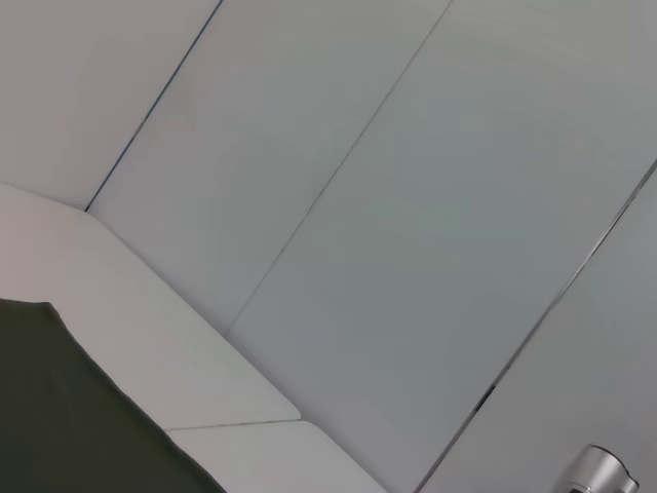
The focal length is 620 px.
> Taking pixel [453, 402] as the closer one, how much farther is pixel [82, 206]?
A) 6 in
B) 12 in
B
> Is the camera closer to pixel [27, 20] than to pixel [123, 230]?
A) Yes
B) No
A
> For this image, is the camera closer to pixel [142, 463] or not, when compared with pixel [593, 141]?
A) Yes
B) No
A
> How far is pixel [78, 215] from me, looking through this camera?
A) 82 in
B) 44 in
C) 24 in
D) 13 in
B
> Next, the distance between pixel [78, 215] and pixel [123, 230].
A) 2 in
B) 3 in
B
> I'm wondering how far pixel [453, 402] is from pixel [142, 463].
A) 26 in
B) 12 in
C) 18 in
C
> Quick check: how far is pixel [593, 141] from pixel [27, 20]?
A) 19 in
B) 31 in
B
